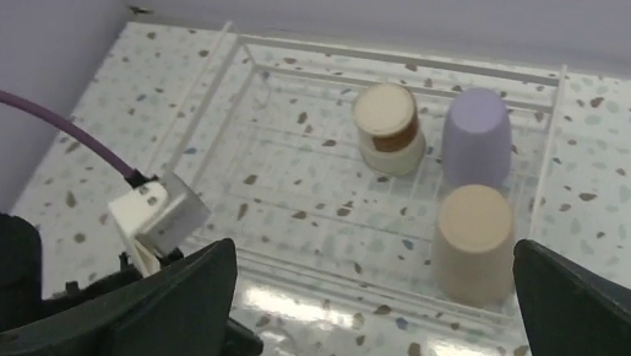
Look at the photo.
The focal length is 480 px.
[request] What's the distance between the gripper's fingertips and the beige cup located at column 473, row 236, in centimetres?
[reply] 24.4 cm
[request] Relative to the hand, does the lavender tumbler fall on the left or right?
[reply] right
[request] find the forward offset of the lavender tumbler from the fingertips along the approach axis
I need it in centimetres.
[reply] 24.6 cm
